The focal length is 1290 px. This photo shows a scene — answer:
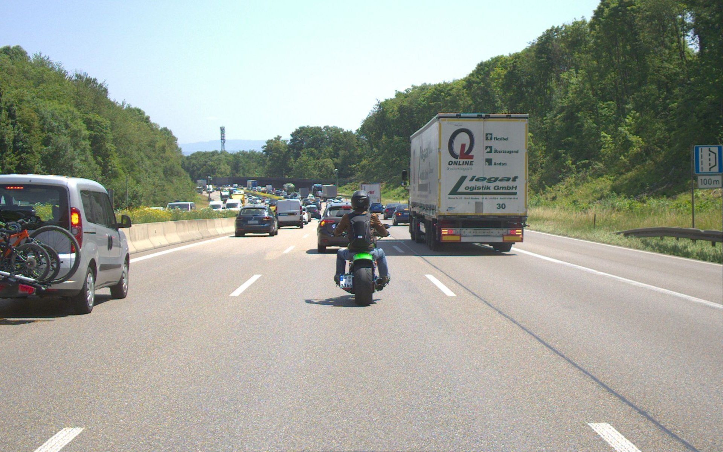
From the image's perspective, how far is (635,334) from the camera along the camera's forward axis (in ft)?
48.1

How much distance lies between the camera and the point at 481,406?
9546mm

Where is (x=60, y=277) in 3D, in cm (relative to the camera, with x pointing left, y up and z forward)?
(368, -69, 1587)

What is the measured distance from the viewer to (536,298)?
1997 centimetres

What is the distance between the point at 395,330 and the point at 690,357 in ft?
12.1

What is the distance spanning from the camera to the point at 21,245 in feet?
51.1

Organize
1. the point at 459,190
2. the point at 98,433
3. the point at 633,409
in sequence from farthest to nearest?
the point at 459,190
the point at 633,409
the point at 98,433

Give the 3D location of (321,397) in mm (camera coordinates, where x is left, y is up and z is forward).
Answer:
(287, -1335, 9822)

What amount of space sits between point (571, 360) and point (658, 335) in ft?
8.81

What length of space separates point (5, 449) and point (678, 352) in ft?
24.4

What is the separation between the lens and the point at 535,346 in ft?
44.1

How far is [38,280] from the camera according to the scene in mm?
15295

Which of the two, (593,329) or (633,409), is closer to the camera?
(633,409)

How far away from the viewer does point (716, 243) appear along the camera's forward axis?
36481 mm

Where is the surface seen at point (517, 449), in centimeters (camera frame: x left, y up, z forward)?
(-97, -138, 787)

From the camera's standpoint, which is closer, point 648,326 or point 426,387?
point 426,387

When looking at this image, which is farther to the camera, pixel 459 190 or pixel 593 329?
pixel 459 190

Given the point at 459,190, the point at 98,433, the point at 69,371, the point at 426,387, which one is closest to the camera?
the point at 98,433

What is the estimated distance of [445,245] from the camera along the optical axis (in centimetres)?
3878

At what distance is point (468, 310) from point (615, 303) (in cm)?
270

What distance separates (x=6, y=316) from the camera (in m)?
16.3

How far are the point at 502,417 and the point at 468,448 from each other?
110cm

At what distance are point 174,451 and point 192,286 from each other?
14.7 m
